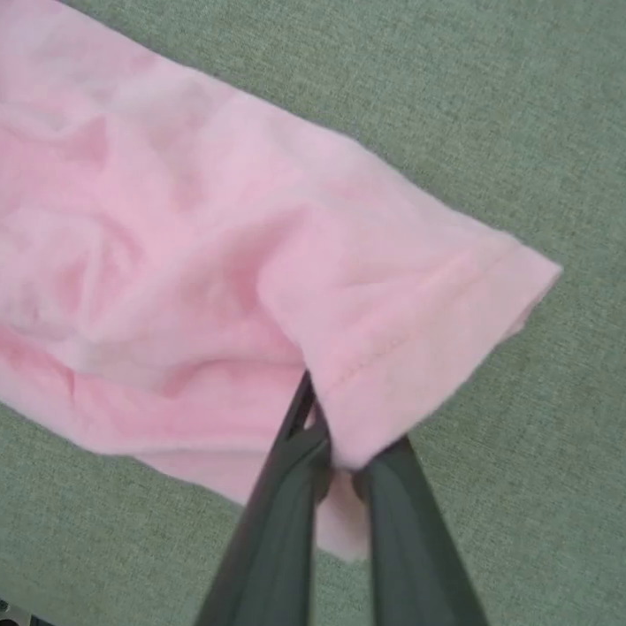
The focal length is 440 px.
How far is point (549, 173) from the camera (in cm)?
18.1
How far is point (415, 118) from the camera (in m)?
0.181
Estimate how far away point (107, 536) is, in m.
0.181
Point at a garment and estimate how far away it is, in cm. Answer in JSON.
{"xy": [130, 241], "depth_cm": 14.4}
